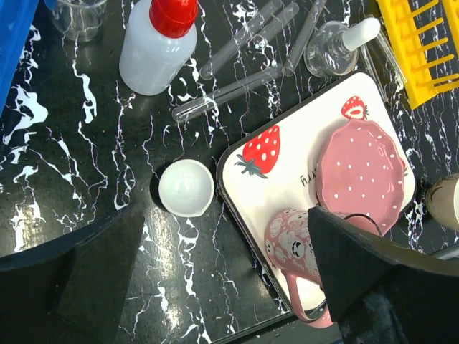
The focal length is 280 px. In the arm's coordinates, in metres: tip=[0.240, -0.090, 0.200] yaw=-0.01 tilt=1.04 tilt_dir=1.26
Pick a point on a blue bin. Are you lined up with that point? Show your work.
Blue bin: pixel (11, 43)
Where the gripper would land if lowered straight down: (152, 205)
Offset right in the picture: about -0.138 m
Offset up in the picture: about 0.147 m
Picture right, in the arm's axes = (cos(yaw), sin(yaw)) = (cos(-0.01), sin(-0.01)) = (1.000, -0.010)
Picture up, in the arm's axes = (-sin(yaw), cos(yaw)) = (0.010, 1.000)
Move = offset right * picture right + offset up * picture up = -0.138 * (1.000, -0.010) + 0.147 * (0.010, 1.000) = (-0.137, 0.148) m
Goal = tip + move = (0.240, -0.090) + (-0.137, 0.148) = (0.103, 0.058) m
Length of the move = sqrt((-0.137)^2 + 0.148^2) = 0.202 m
Lined up (within 0.02 m)? 0.202 >= 0.02, so no
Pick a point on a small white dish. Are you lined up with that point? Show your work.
Small white dish: pixel (186, 188)
Where the gripper would land if lowered straight down: (152, 205)
Offset right in the picture: about 0.037 m
Offset up in the picture: about 0.020 m
Picture right, in the arm's axes = (cos(yaw), sin(yaw)) = (cos(-0.01), sin(-0.01)) = (1.000, -0.010)
Picture up, in the arm's axes = (-sin(yaw), cos(yaw)) = (0.010, 1.000)
Move = offset right * picture right + offset up * picture up = 0.037 * (1.000, -0.010) + 0.020 * (0.010, 1.000) = (0.037, 0.020) m
Goal = tip + move = (0.240, -0.090) + (0.037, 0.020) = (0.277, -0.070) m
Length of the move = sqrt(0.037^2 + 0.020^2) = 0.042 m
Lined up (within 0.02 m)? 0.042 >= 0.02, so no
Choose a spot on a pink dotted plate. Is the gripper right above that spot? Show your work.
Pink dotted plate: pixel (361, 173)
Where the gripper would land if lowered straight down: (152, 205)
Offset right in the picture: about 0.333 m
Offset up in the picture: about 0.054 m
Picture right, in the arm's axes = (cos(yaw), sin(yaw)) = (cos(-0.01), sin(-0.01)) = (1.000, -0.010)
Picture up, in the arm's axes = (-sin(yaw), cos(yaw)) = (0.010, 1.000)
Move = offset right * picture right + offset up * picture up = 0.333 * (1.000, -0.010) + 0.054 * (0.010, 1.000) = (0.334, 0.051) m
Goal = tip + move = (0.240, -0.090) + (0.334, 0.051) = (0.574, -0.039) m
Length of the move = sqrt(0.334^2 + 0.051^2) = 0.338 m
Lined up (within 0.02 m)? 0.338 >= 0.02, so no
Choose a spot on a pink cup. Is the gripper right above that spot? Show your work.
Pink cup: pixel (290, 239)
Where the gripper would land if lowered straight down: (152, 205)
Offset right in the picture: about 0.147 m
Offset up in the picture: about -0.039 m
Picture right, in the arm's axes = (cos(yaw), sin(yaw)) = (cos(-0.01), sin(-0.01)) = (1.000, -0.010)
Picture up, in the arm's axes = (-sin(yaw), cos(yaw)) = (0.010, 1.000)
Move = offset right * picture right + offset up * picture up = 0.147 * (1.000, -0.010) + (-0.039) * (0.010, 1.000) = (0.147, -0.040) m
Goal = tip + move = (0.240, -0.090) + (0.147, -0.040) = (0.387, -0.130) m
Length of the move = sqrt(0.147^2 + (-0.040)^2) = 0.152 m
Lined up (within 0.02 m)? 0.152 >= 0.02, so no
